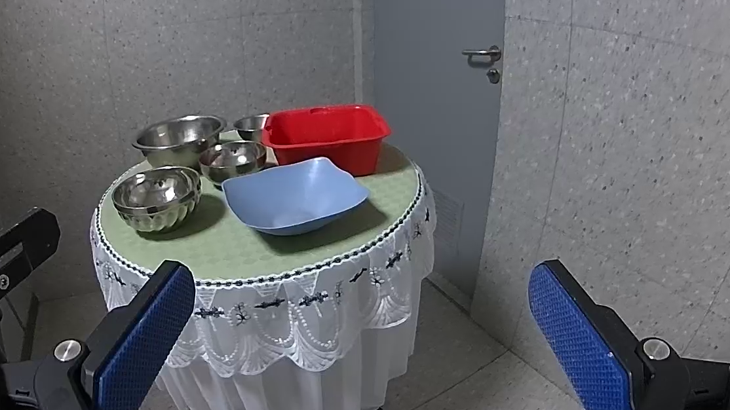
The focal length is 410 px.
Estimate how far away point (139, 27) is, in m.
1.44
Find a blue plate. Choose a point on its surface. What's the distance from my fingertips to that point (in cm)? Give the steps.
Where the fingertips would meet: pixel (366, 260), depth ~ 12.9 cm
Blue plate: pixel (303, 196), depth ~ 61.4 cm
Ahead = object depth - fingertip depth = 61.4 - 12.9 = 48.5 cm
Right of the fingertips ~ -9.2 cm
Down from the fingertips ~ 3.6 cm
Straight-line distance = sqrt(ahead**2 + right**2 + down**2) = sqrt(48.5**2 + (-9.2)**2 + 3.6**2) = 49.5 cm
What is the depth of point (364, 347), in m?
0.58
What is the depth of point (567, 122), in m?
1.03
